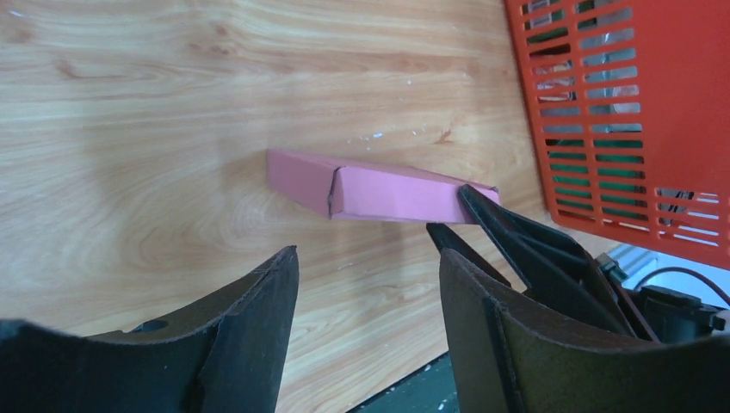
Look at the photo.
Q: Give me the depth of point x=270, y=251. [cm]
A: 24.3
Q: How far away from the viewer does point x=309, y=220 sit (cm)?
A: 25.8
Q: Hey, which is nearer the camera, point x=281, y=148 or point x=435, y=70?
A: point x=281, y=148
Q: Is point x=11, y=162 nearer the camera than point x=434, y=345 is?
A: Yes
